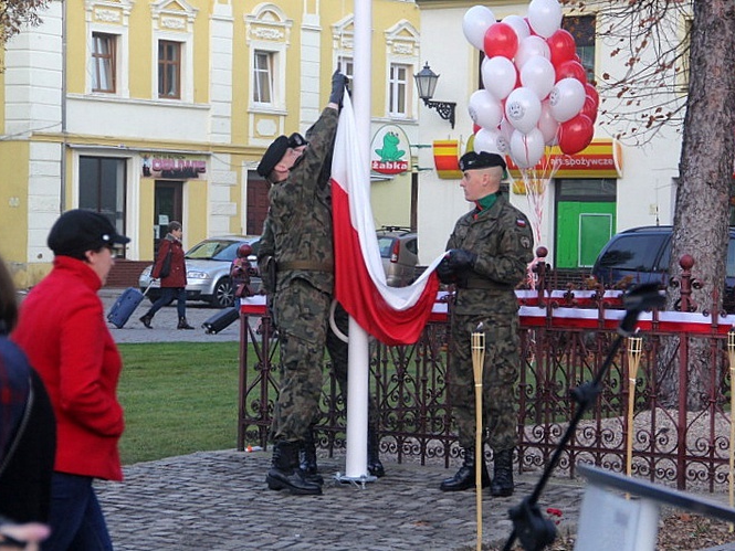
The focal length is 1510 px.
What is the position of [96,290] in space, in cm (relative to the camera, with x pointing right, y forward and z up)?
(-94, 526, -5)

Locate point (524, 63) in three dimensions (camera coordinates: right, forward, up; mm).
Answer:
(2022, 19505, 2733)

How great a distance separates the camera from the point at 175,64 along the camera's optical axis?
4358 cm

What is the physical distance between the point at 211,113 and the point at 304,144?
116ft

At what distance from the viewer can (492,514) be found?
863 cm

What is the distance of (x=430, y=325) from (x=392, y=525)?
2320mm

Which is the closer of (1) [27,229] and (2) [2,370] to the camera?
(2) [2,370]

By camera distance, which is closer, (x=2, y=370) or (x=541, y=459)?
(x=2, y=370)

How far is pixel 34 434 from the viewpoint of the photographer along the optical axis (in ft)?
11.1

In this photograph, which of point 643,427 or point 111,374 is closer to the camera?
point 111,374

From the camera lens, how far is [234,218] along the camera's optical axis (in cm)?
4490

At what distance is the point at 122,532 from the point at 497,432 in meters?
2.40

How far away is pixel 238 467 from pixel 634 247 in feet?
40.2

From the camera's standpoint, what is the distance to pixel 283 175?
9.11 metres

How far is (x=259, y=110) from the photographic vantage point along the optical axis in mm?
45367

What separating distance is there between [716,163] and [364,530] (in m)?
6.67

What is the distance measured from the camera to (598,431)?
31.6 ft

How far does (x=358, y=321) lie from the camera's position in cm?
924

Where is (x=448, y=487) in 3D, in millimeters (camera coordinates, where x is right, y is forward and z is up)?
(493, 9259, -1298)

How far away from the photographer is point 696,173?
44.5ft

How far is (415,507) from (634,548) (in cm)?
603

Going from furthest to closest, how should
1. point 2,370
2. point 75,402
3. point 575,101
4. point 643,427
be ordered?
1. point 575,101
2. point 643,427
3. point 75,402
4. point 2,370

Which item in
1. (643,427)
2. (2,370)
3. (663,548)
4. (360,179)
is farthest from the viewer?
(643,427)
